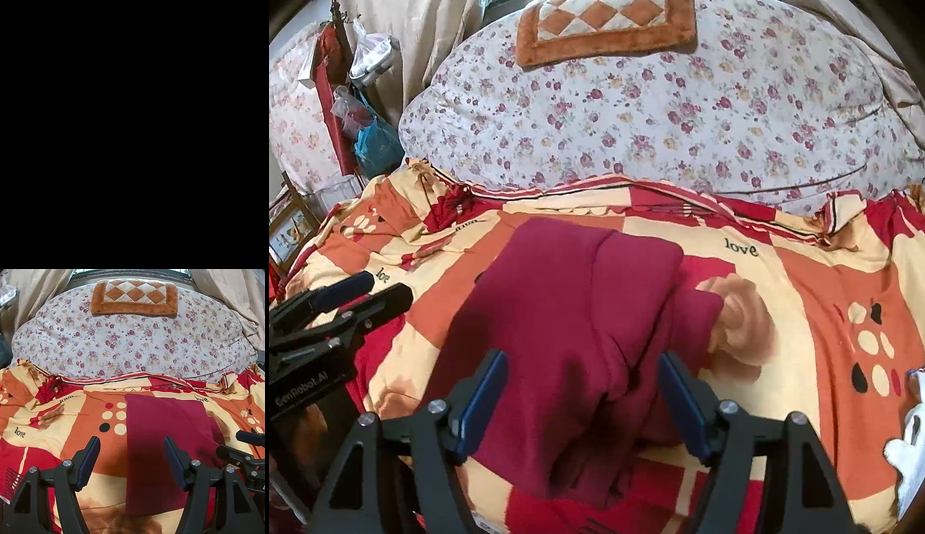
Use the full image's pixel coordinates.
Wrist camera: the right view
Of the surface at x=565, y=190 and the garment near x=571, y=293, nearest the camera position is the garment near x=571, y=293.
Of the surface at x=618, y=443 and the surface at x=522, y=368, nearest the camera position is the surface at x=618, y=443.
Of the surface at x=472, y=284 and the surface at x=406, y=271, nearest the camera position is the surface at x=472, y=284.
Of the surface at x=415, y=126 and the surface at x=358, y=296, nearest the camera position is the surface at x=358, y=296.
